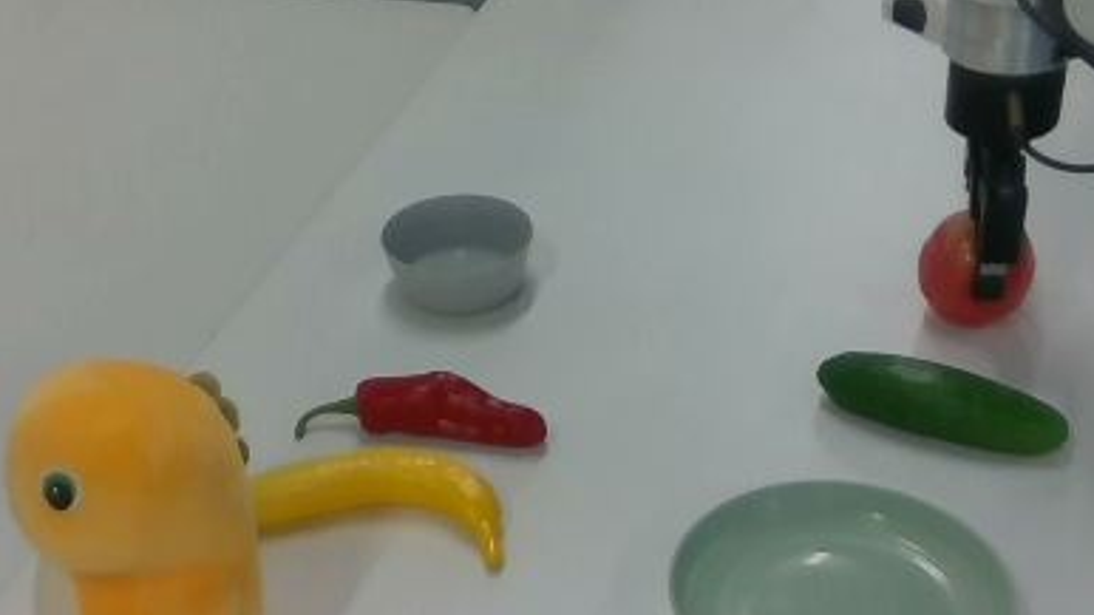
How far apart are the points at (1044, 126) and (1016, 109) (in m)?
0.028
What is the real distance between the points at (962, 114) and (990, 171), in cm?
4.3
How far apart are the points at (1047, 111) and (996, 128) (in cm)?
3.4
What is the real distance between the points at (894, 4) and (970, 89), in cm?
8.2
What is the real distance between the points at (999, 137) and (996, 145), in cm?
0.7
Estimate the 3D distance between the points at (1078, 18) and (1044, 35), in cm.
11.9
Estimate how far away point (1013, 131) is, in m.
1.136
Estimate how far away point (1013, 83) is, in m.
1.143
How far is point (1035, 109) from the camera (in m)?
1.127
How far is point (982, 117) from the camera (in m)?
1.137
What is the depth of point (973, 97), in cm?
113.3
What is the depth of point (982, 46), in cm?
110.2
